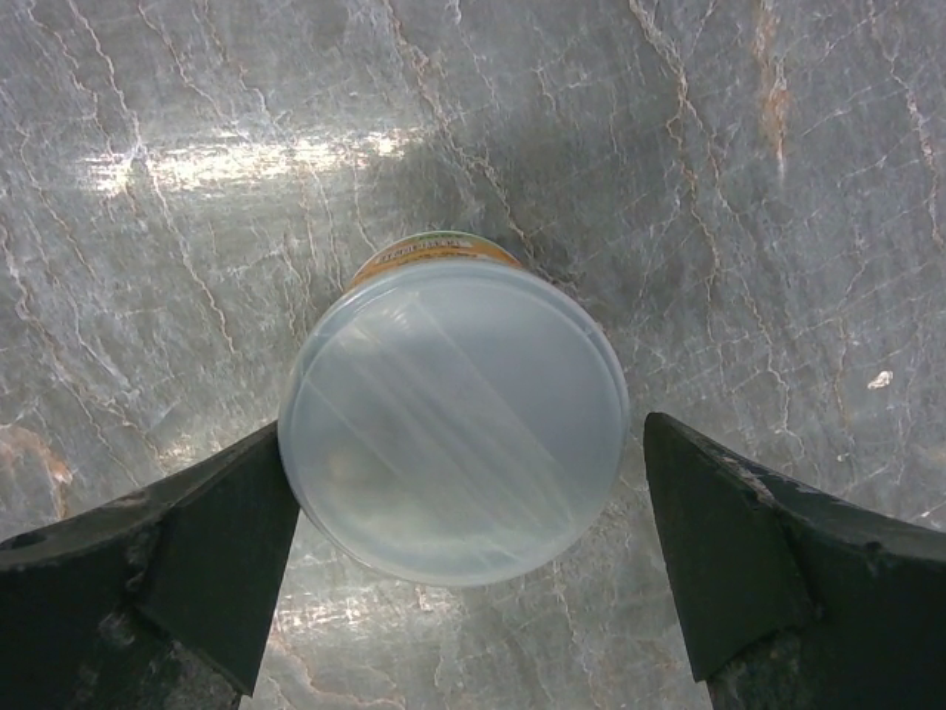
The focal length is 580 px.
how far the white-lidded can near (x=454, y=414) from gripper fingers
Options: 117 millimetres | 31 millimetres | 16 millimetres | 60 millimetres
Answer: 31 millimetres
